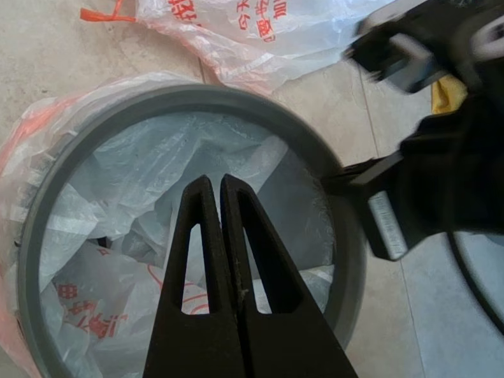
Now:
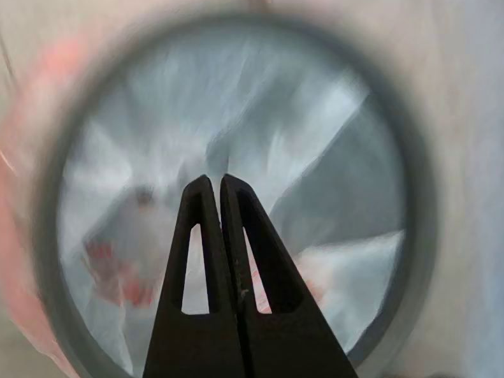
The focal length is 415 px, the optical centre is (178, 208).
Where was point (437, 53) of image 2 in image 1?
[361, 137]
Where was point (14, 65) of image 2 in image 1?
out of view
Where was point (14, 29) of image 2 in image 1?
out of view
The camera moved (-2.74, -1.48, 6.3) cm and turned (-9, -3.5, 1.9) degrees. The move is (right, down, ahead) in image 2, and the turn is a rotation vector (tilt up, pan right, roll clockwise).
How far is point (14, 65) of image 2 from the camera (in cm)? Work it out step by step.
Same point in image 1: out of view, so can't triangulate
Depth ≈ 45.0 cm
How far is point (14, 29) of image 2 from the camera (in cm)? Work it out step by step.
Same point in image 1: out of view, so can't triangulate
Depth ≈ 44.6 cm
